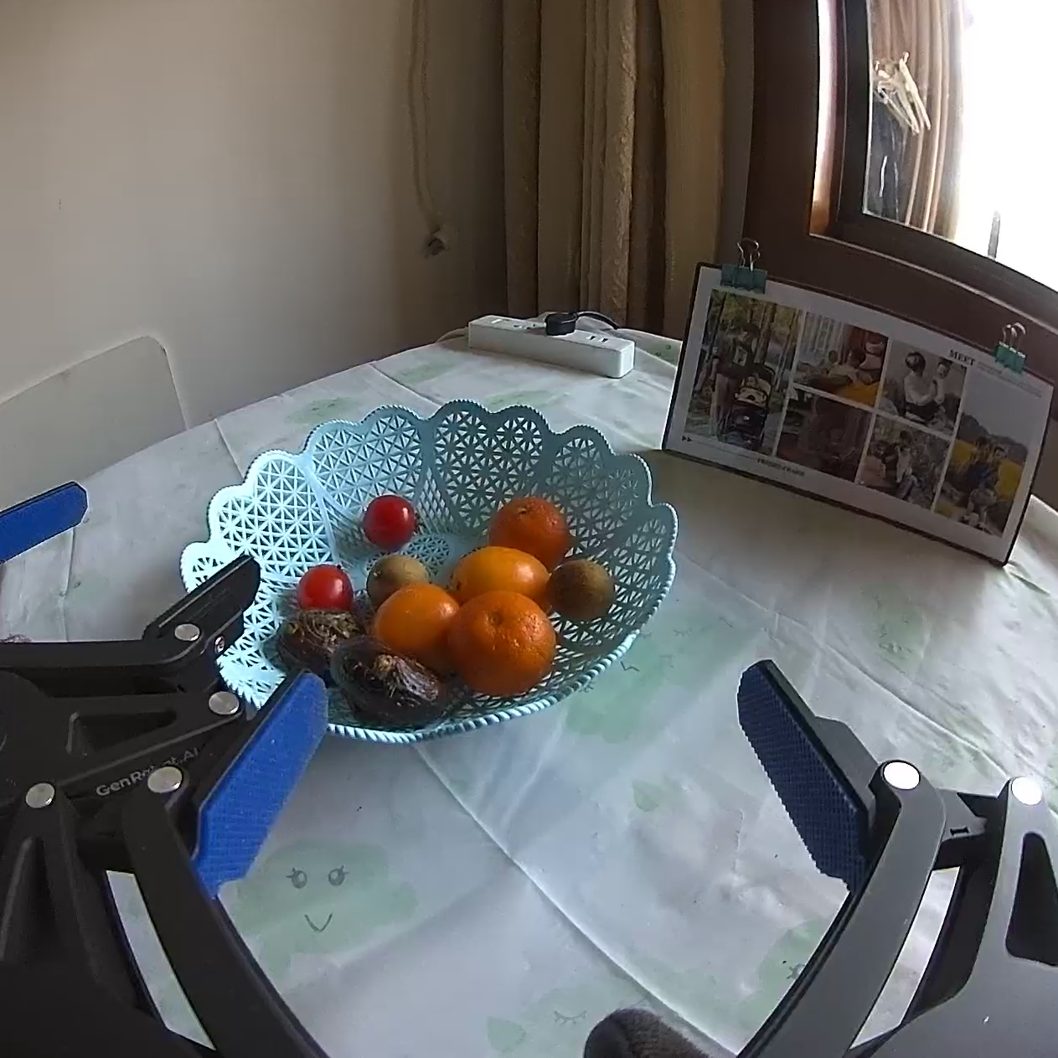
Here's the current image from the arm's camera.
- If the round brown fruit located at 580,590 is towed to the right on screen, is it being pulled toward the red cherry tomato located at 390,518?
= no
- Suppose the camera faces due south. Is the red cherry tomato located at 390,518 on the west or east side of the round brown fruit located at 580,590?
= east
